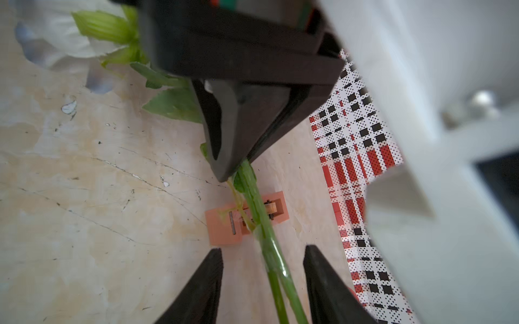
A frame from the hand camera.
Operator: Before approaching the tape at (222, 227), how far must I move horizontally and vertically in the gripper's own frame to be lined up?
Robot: left: 0.052 metres, down: 0.091 metres
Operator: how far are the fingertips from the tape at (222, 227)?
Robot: approximately 0.152 metres
